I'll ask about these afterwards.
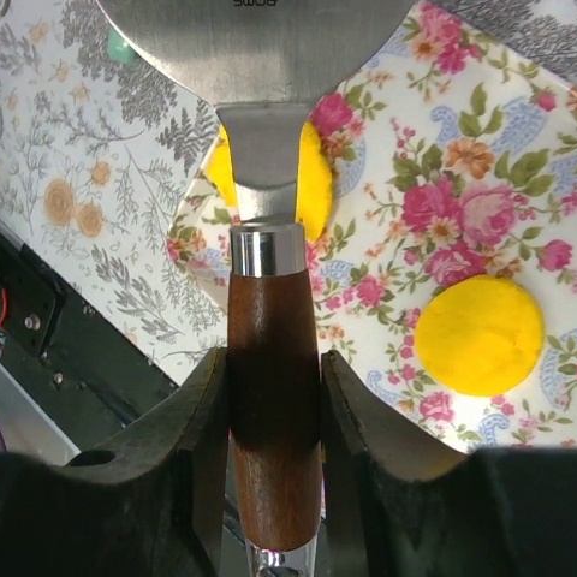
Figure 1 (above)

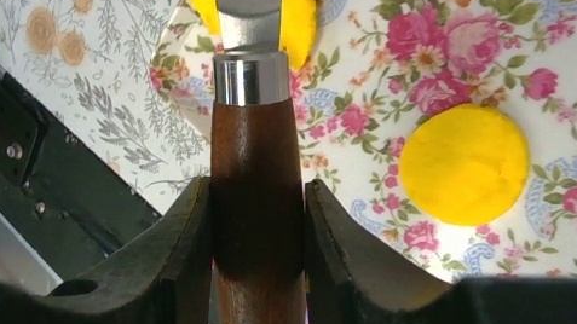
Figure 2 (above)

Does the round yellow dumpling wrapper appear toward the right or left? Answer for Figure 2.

Right

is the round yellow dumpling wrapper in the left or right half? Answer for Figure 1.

Right

